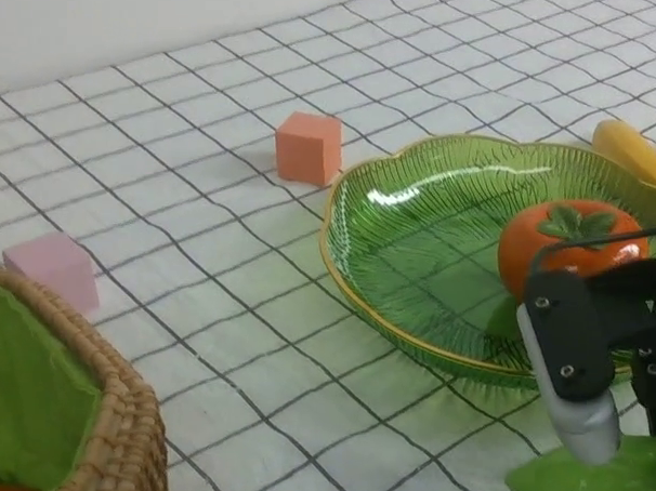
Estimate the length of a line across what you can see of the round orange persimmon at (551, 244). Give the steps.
Actual size ≈ 8.5 cm
Edges: (498, 264), (631, 216)
Size in pixels = √((631 - 498)² + (264 - 216)²) = 141 px
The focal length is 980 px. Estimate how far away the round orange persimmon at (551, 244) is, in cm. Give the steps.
Depth = focal length × actual size / size in pixels = 980 × 8.5 / 141 = 59.1 cm
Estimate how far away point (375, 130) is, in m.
0.801
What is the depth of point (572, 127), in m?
0.838
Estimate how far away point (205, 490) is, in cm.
49.2
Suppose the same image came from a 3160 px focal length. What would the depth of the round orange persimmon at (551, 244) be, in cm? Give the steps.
Depth = focal length × actual size / size in pixels = 3160 × 8.5 / 141 = 190.5 cm
